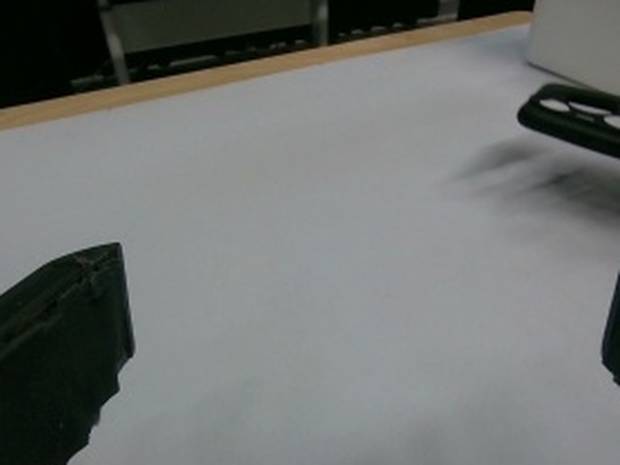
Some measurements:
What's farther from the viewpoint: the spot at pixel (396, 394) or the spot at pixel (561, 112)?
The spot at pixel (561, 112) is further away.
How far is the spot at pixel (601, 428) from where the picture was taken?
The depth is 17.5cm.
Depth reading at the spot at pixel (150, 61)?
205.9cm, roughly.
